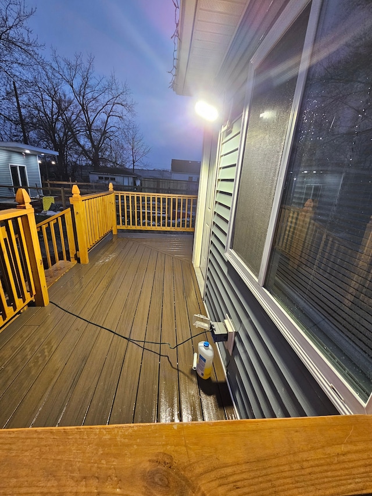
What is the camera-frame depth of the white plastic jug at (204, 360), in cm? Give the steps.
Edge pixels: (206, 341), (203, 379)
Actual span across the view ≈ 30.0 cm
Span in pixels = sqrt((206 - 203)^2 + (379 - 341)^2) = 38 px
Focal length ≈ 210 px
Depth = focal length * actual span / span in pixels = 210 * 30.0 / 38 = 165.8 cm
